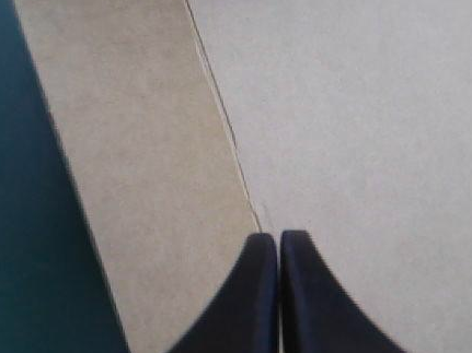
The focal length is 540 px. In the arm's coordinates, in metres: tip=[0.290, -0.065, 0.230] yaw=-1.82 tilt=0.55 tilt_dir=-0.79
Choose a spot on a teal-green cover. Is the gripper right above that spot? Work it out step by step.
Teal-green cover: pixel (25, 340)
Spot straight below the gripper: (181, 226)
Offset right in the image: about -0.071 m
Offset up in the image: about -0.047 m
Image right, in the arm's axes = (cos(yaw), sin(yaw)) = (cos(-1.82), sin(-1.82)) = (-0.247, -0.969)
Image up, in the arm's axes = (-sin(yaw), cos(yaw)) = (0.969, -0.247)
Move = offset right * image right + offset up * image up = -0.071 * (-0.247, -0.969) + (-0.047) * (0.969, -0.247) = (-0.028, 0.080) m
New position = tip + move = (0.290, -0.065) + (-0.028, 0.080) = (0.262, 0.015) m
Distance to move = sqrt((-0.028)^2 + 0.080^2) = 0.085 m
Lined up (within 0.02 m)? 0.085 >= 0.02, so no
